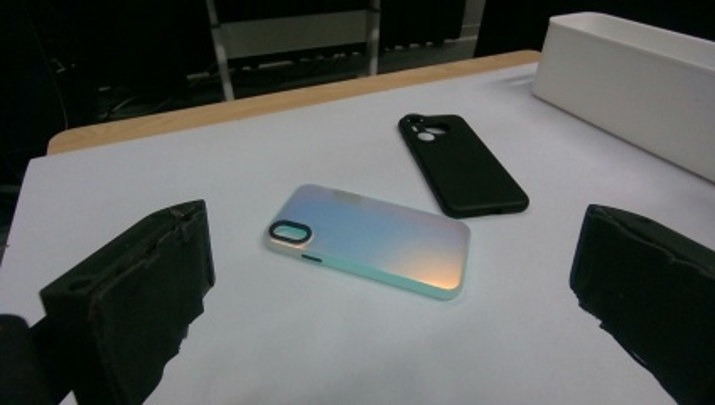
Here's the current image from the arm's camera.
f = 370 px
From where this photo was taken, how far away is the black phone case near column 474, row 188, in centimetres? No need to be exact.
32 centimetres
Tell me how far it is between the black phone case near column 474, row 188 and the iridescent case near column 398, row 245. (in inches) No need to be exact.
4 inches
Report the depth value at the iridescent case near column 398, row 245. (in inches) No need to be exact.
10 inches
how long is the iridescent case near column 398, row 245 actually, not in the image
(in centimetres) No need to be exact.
14 centimetres
